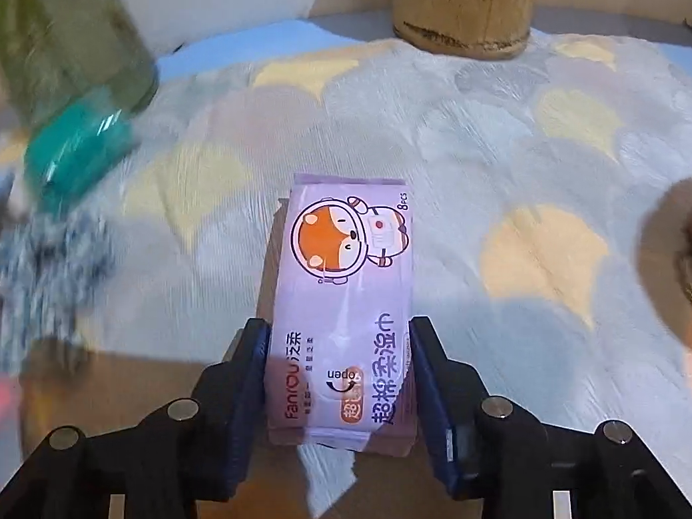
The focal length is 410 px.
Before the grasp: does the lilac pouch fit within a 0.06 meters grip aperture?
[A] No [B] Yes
B
